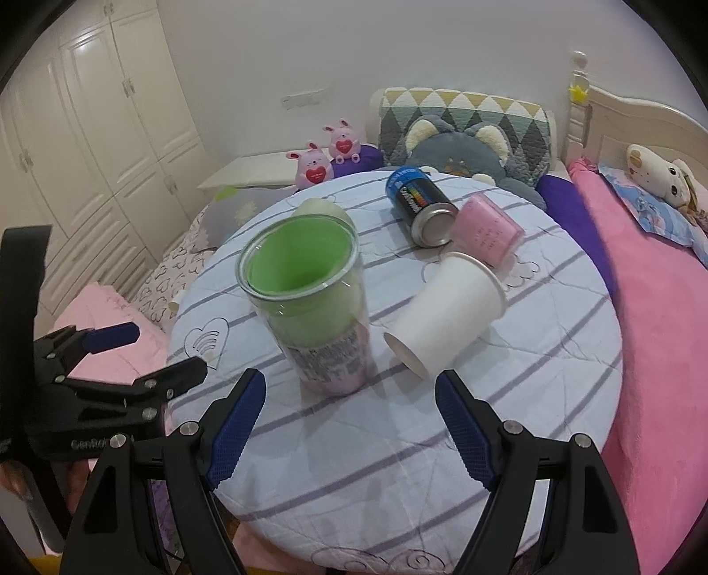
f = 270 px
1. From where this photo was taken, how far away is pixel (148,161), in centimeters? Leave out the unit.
123.3
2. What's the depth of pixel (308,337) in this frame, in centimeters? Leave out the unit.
14.3
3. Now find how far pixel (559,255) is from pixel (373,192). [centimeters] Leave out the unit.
29.4
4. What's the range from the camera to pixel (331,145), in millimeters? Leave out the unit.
841
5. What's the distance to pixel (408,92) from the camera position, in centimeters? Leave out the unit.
82.2
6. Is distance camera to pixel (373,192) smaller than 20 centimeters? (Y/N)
N
